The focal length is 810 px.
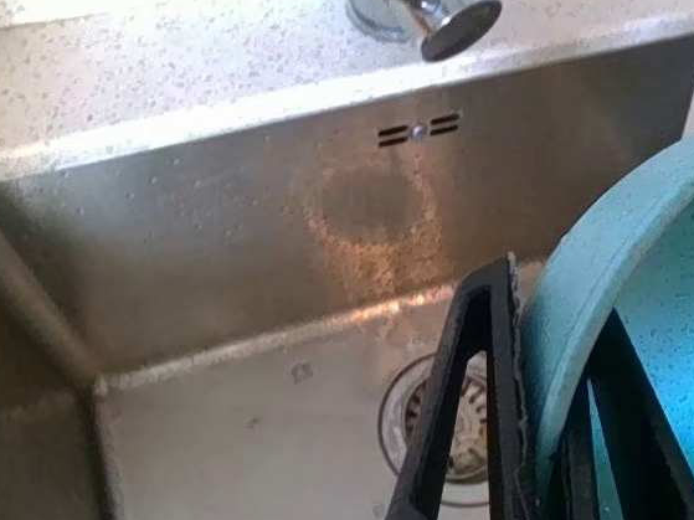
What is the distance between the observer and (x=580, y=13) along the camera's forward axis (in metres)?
0.475

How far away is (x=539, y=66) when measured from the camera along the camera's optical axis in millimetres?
467

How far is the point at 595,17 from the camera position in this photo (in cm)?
47.2

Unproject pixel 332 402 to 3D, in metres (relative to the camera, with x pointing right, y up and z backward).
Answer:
(-0.008, -0.104, -0.589)

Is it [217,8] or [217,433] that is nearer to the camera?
[217,8]

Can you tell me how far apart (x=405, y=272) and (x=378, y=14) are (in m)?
0.203

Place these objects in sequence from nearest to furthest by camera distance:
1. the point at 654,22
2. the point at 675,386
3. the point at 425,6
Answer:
the point at 675,386 → the point at 425,6 → the point at 654,22

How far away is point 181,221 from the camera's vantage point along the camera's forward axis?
1.598 feet

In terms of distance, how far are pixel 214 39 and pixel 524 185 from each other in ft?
0.738

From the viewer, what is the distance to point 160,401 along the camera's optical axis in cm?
59.2

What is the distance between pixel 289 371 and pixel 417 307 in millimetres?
109

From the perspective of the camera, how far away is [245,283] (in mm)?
551

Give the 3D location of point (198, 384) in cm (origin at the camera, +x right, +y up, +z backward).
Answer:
(-10.4, -9.0, -59.8)

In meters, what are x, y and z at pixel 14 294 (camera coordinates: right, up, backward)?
(-0.181, -0.020, -0.475)

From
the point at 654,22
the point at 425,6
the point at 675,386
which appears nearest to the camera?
the point at 675,386

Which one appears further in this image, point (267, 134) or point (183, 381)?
point (183, 381)

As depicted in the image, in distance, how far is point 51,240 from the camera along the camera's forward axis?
0.467 metres

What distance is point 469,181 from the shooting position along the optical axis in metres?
0.534

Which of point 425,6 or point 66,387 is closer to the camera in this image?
point 425,6

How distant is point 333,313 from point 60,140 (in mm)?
248

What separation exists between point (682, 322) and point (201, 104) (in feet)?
1.084

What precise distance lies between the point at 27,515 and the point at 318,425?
0.223 metres

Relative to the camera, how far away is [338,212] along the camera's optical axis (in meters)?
0.521
